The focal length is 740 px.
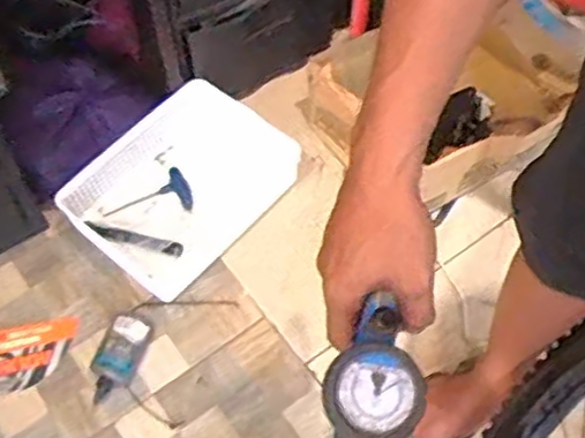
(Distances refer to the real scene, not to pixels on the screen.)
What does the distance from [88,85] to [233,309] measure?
427mm

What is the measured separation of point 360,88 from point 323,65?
77mm

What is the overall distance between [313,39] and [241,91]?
6.39 inches

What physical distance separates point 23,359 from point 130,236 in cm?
24.3

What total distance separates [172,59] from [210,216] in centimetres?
25.9

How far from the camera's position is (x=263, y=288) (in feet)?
3.79

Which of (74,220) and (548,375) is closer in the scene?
(548,375)

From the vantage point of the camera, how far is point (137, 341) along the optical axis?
1.09m

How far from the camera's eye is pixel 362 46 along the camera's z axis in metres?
1.26

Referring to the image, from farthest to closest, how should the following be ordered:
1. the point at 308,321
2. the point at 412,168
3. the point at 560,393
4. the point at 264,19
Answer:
the point at 264,19
the point at 308,321
the point at 560,393
the point at 412,168

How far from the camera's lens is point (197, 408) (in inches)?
41.48

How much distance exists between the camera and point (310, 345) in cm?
110.6

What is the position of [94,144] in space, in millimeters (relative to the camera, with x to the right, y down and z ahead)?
(-321, -120, 1195)

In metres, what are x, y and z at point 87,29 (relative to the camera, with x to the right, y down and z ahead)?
(-0.353, -0.326, 1.270)

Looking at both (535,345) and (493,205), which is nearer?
(535,345)

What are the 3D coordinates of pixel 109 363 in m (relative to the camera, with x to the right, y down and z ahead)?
(-0.265, 0.209, 1.067)

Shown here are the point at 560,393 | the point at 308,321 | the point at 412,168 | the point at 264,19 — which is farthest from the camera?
the point at 264,19

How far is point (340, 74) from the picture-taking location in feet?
4.11

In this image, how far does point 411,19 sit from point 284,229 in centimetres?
80.0

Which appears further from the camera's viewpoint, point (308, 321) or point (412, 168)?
point (308, 321)

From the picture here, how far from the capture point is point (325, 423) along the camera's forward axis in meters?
1.04

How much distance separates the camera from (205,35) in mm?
1194

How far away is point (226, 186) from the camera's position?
1227 millimetres
